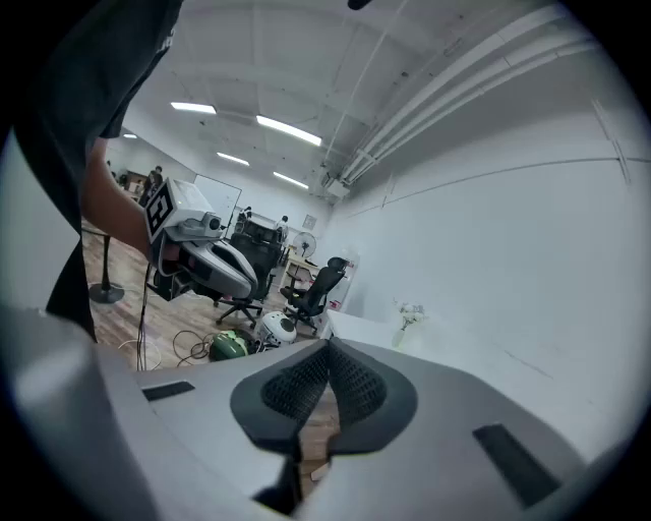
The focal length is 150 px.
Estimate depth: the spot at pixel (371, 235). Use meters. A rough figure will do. 2.49 m
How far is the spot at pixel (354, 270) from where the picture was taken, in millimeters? 2609 mm
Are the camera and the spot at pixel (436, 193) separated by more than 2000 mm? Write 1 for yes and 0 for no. 0
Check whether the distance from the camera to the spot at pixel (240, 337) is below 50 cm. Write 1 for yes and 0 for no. 0
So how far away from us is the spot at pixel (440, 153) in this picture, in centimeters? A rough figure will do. 141 cm
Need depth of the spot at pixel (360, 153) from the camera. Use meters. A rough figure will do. 2.22 m
